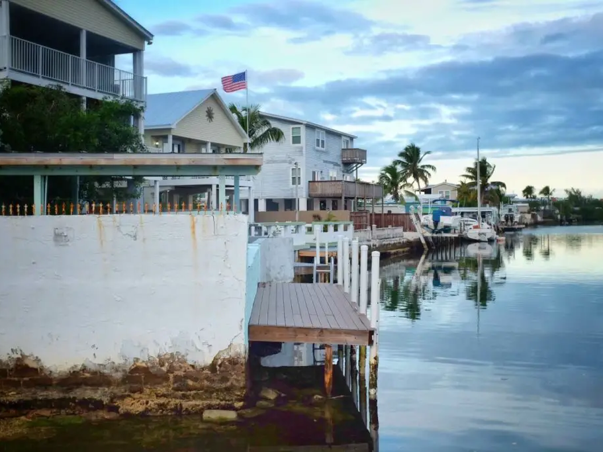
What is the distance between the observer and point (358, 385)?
14.2m

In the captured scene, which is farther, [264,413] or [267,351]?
[267,351]

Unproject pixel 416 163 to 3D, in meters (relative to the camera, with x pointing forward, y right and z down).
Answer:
(79.72, 14.03, -7.58)

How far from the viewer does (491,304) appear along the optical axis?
27.7m

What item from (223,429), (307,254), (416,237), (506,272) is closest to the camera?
(223,429)

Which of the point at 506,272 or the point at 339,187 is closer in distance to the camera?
the point at 506,272

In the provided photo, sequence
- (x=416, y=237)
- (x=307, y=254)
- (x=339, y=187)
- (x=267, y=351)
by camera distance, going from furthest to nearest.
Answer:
(x=416, y=237), (x=339, y=187), (x=307, y=254), (x=267, y=351)

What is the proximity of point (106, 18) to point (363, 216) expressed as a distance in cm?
2898

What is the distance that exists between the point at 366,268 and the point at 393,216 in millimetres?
48854

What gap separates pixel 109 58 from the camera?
1088 inches

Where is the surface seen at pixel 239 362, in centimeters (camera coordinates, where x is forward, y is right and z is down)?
(1069, -101, 222)

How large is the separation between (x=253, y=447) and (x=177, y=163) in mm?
4691

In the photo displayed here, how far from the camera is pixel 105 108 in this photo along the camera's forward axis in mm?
18866

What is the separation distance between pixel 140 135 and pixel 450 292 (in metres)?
17.2

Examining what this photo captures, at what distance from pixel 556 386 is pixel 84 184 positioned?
12973 mm

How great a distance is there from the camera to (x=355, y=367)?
1546cm

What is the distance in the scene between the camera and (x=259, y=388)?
40.8 ft

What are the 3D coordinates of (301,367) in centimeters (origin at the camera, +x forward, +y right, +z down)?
(1479, 0, 320)

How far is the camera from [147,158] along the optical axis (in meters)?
10.7

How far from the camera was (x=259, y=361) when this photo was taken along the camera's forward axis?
585 inches

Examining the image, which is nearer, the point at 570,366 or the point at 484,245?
the point at 570,366

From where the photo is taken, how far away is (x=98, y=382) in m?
10.7

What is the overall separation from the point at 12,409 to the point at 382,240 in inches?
1690
